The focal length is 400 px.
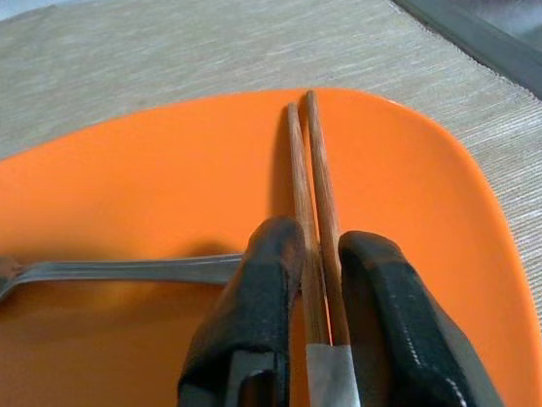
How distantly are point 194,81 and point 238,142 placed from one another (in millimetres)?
75

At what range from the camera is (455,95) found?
0.647ft

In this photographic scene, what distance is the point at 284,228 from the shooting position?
94 mm

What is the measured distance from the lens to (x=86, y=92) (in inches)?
9.67

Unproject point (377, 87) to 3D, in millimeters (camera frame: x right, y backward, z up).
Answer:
(57, -210, 62)

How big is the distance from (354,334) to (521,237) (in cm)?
9.7

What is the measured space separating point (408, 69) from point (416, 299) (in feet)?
0.594

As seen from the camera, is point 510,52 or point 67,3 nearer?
point 510,52

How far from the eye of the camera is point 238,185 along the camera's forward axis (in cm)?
16.8

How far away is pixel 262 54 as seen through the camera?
24.4 cm

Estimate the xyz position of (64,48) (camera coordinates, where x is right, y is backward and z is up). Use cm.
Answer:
(-14.6, -28.4, 11.0)

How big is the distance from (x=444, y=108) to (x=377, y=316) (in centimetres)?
15.7

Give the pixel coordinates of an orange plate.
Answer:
[164, 213]

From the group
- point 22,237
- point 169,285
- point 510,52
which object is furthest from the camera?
point 510,52

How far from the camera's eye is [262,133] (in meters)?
0.184

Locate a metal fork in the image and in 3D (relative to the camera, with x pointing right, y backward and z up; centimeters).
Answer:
(96, 272), at (-6.8, -15.5, -2.7)

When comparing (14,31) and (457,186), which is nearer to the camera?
(457,186)

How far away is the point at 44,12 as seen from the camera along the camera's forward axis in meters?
0.324

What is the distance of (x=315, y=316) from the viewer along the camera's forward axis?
10.7cm
